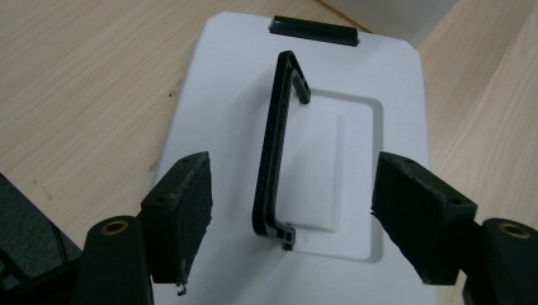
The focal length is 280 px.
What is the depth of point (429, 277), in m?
0.075
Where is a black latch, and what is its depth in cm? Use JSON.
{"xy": [311, 31], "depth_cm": 21.2}
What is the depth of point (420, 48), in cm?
25.1
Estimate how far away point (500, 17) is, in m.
0.270
